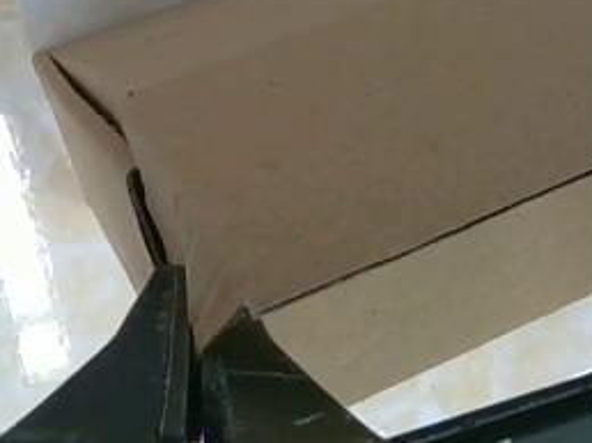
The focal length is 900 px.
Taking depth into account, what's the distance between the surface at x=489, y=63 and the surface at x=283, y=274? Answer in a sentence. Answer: The straight-line distance between the surface at x=489, y=63 and the surface at x=283, y=274 is 66 mm.
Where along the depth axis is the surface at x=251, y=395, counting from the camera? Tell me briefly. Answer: The depth of the surface at x=251, y=395 is 91 mm.
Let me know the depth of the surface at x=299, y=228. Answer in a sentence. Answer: The distance between the lens and the surface at x=299, y=228 is 142 mm.
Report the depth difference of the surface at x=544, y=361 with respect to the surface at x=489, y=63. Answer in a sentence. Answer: Taking the surface at x=489, y=63 as the reference, the surface at x=544, y=361 is farther away by 263 mm.
